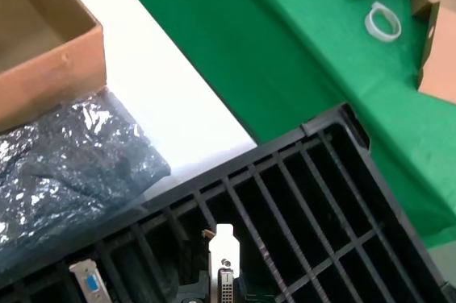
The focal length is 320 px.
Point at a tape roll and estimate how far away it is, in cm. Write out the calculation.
Location: (382, 22)
Edges: (368, 13), (400, 35)
Size in the image = sqrt((400 - 368)^2 + (35 - 13)^2) = 39 px
Physical size: about 9.4 cm
Depth = focal length * physical size / size in the image = 320 * 9.4 / 39 = 77.1 cm
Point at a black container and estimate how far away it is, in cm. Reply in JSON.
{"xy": [285, 142], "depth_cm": 38.4}
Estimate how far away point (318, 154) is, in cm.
42.4
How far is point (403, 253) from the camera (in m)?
0.40
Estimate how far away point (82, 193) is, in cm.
38.9
